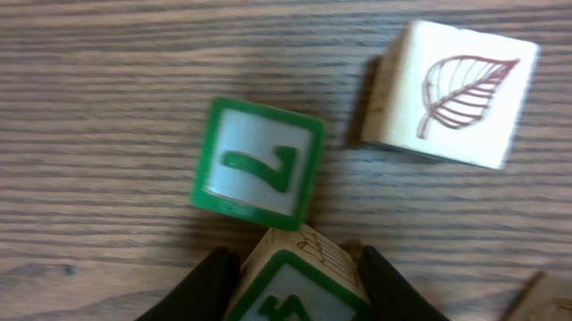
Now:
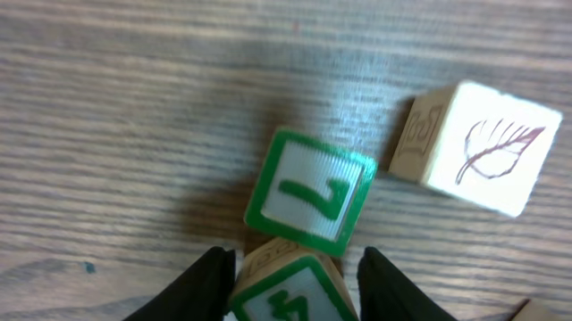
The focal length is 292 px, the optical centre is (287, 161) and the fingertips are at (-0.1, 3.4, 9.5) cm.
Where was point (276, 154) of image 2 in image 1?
[215, 125]
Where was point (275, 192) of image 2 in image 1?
[218, 165]
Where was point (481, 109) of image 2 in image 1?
[438, 49]
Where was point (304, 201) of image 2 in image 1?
[250, 173]
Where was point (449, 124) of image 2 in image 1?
[403, 72]
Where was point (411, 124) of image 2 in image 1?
[376, 84]
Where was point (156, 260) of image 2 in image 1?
[131, 257]
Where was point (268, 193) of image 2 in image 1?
[211, 168]
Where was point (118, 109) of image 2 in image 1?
[77, 106]
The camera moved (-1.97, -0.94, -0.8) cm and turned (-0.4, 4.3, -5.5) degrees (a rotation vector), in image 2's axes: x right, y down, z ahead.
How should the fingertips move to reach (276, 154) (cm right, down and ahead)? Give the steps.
Same point in image 1: (215, 125)
Lens distortion: small
With the camera's turn undone = (215, 125) rotated by (0.4, -4.3, 5.5) degrees = (195, 114)
Shift in x = 195 − 276 = -81 px
Pixels from centre = 195 − 287 = -92 px
Depth = (focal length × move right − pixels from centre × move ahead) ÷ shift = (292 × (-1.97) − (-92) × (-0.8)) ÷ (-81) = (-575.24 − 73.6) ÷ (-81) = -648.84 ÷ (-81) = 8.0 cm
Right of the camera = (x − centre x) × depth ÷ focal length = (276 − 287) × 8.0 ÷ 292 = -0.3 cm
Down from the camera = (y − centre y) × depth ÷ focal length = (154 − 161) × 8.0 ÷ 292 = -0.2 cm
From the fingertips = (right, down, depth) − fingertips = (-0.3, -0.2, 8.0) − (-0.1, 3.4, 9.5) = (-0.2, -3.6, -1.5) cm
Between the fingers? no
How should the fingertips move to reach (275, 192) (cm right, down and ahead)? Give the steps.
Same point in image 1: (218, 165)
Lens distortion: small
With the camera's turn undone = (218, 165) rotated by (0.4, -4.3, 5.5) degrees = (194, 155)
Shift in x = 194 − 275 = -81 px
Pixels from centre = 194 − 287 = -93 px
Depth = (focal length × move right − pixels from centre × move ahead) ÷ shift = (292 × (-1.97) − (-93) × (-0.8)) ÷ (-81) = (-575.24 − 74.4) ÷ (-81) = -649.64 ÷ (-81) = 8.0 cm
Right of the camera = (x − centre x) × depth ÷ focal length = (275 − 287) × 8.0 ÷ 292 = -0.3 cm
Down from the camera = (y − centre y) × depth ÷ focal length = (192 − 161) × 8.0 ÷ 292 = 0.8 cm
From the fingertips = (right, down, depth) − fingertips = (-0.3, 0.8, 8.0) − (-0.1, 3.4, 9.5) = (-0.2, -2.6, -1.5) cm
Between the fingers? no
